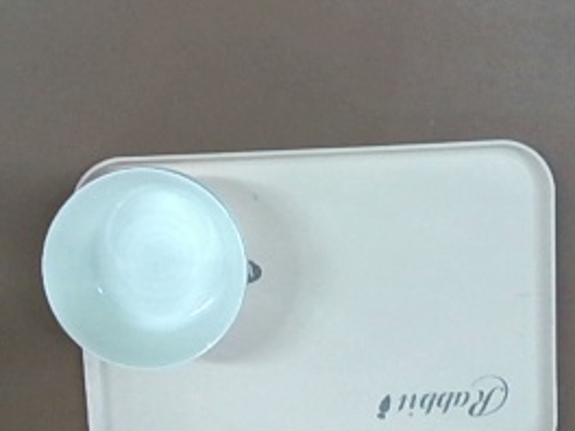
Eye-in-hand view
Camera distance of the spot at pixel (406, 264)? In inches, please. About 21.4 inches.
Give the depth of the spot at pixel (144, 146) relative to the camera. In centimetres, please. 54.0 centimetres, roughly.
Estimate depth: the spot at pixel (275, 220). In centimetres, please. I'd estimate 54.3 centimetres.
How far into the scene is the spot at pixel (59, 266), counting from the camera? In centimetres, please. Roughly 49.8 centimetres from the viewpoint.
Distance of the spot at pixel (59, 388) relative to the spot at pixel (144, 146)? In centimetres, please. I'd say 17.1 centimetres.
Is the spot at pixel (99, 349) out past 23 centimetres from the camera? yes
